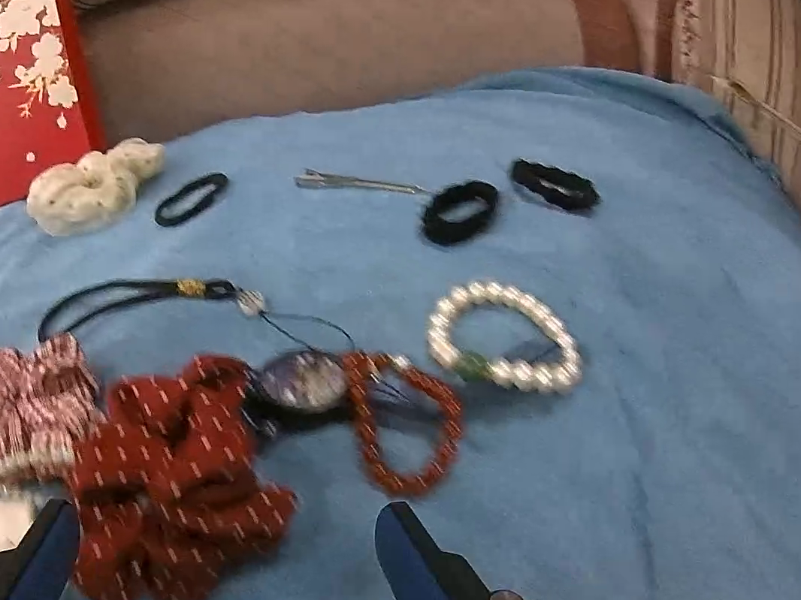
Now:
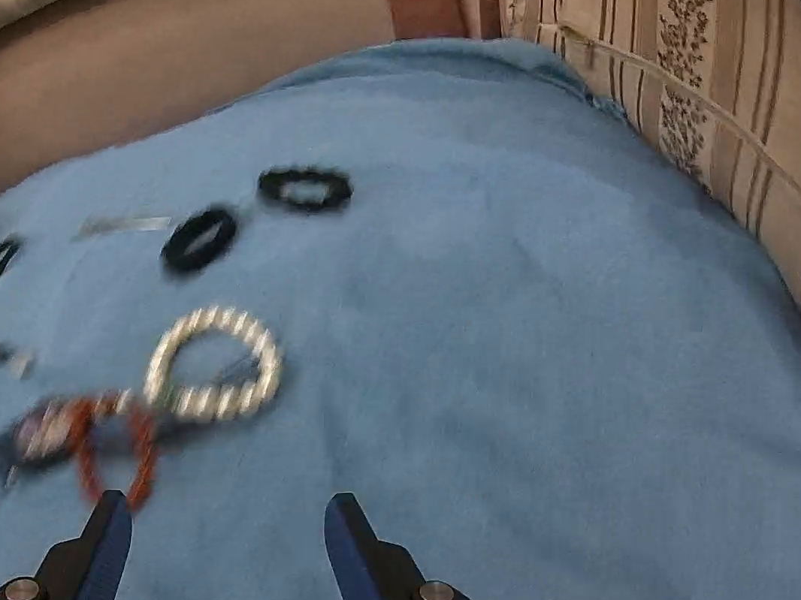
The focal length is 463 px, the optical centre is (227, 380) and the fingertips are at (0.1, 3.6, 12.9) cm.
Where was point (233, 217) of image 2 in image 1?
[490, 197]
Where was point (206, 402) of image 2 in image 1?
[527, 373]
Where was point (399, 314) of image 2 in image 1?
[664, 320]
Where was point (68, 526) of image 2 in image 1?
[342, 499]
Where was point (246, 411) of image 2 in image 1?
[564, 389]
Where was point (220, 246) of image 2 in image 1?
[482, 223]
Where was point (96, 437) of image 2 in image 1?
[376, 397]
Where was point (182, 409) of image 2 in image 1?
[499, 377]
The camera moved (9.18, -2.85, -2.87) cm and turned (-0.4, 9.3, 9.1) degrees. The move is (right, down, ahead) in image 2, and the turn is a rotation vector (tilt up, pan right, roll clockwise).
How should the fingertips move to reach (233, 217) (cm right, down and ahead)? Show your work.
Match in image 1: (490, 197)
Lens distortion: too large to triangulate
Depth ~ 25.9 cm
Right of the camera ~ 0.3 cm
Down from the camera ~ -9.6 cm
Offset = (right, down, depth) - fingertips = (0.3, -9.6, 25.9) - (0.1, 3.6, 12.9) = (0.2, -13.2, 13.0) cm
Between the fingers? no
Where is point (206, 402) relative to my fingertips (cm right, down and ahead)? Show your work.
Match in image 1: (527, 373)
Lens distortion: too large to triangulate
Depth ~ 19.4 cm
Right of the camera = (x - centre x) * depth / focal length = (206 - 227) * 19.4 / 463 = -0.9 cm
Down from the camera = (y - centre y) * depth / focal length = (402 - 380) * 19.4 / 463 = 0.9 cm
Offset = (right, down, depth) - fingertips = (-0.9, 0.9, 19.4) - (0.1, 3.6, 12.9) = (-1.0, -2.7, 6.5) cm
Between the fingers? no
